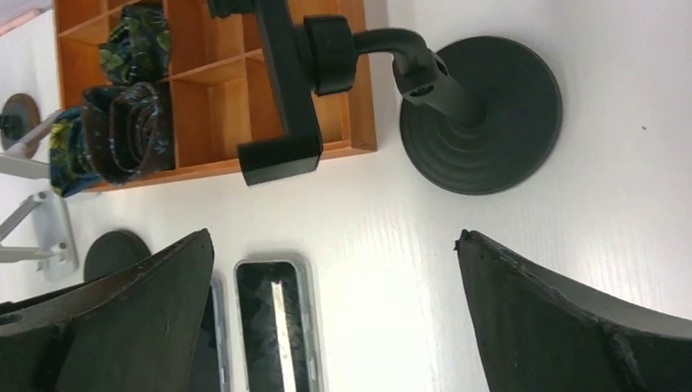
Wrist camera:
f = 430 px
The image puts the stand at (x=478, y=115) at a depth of 0.282 m.
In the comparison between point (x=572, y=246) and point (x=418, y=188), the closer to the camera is point (x=572, y=246).
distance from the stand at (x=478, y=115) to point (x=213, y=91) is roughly 0.258 m
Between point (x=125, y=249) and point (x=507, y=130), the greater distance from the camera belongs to point (x=125, y=249).
